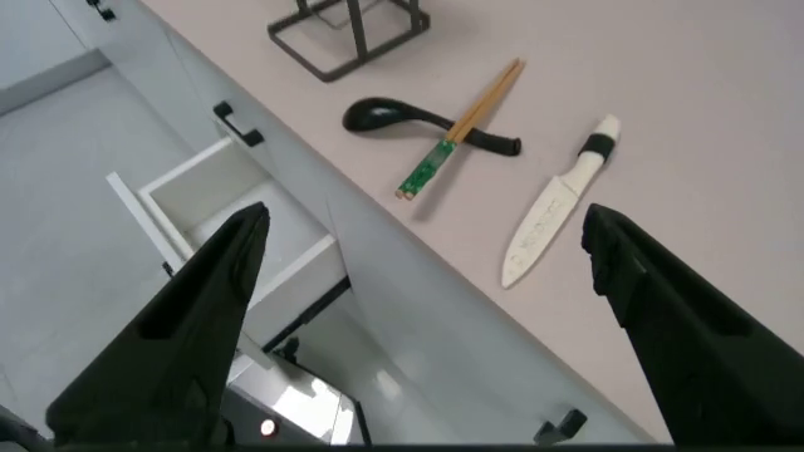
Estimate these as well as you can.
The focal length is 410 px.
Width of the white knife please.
0.026 m
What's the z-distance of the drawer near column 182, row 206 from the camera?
0.771 m
